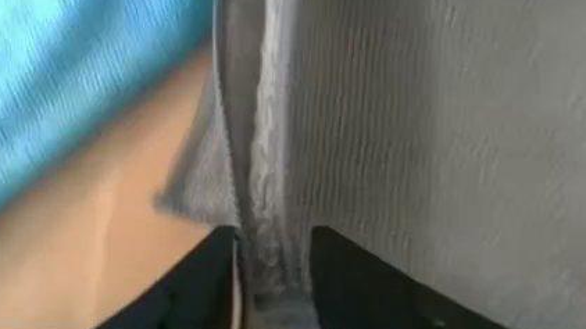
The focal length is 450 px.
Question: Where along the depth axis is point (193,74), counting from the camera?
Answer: It's 0.158m away.

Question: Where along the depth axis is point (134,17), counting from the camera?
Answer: It's 0.147m away.

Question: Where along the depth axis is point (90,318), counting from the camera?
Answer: It's 0.154m away.

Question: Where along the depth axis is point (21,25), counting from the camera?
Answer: It's 0.155m away.

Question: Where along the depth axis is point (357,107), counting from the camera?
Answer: It's 0.133m away.

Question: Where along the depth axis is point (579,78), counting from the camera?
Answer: It's 0.132m away.

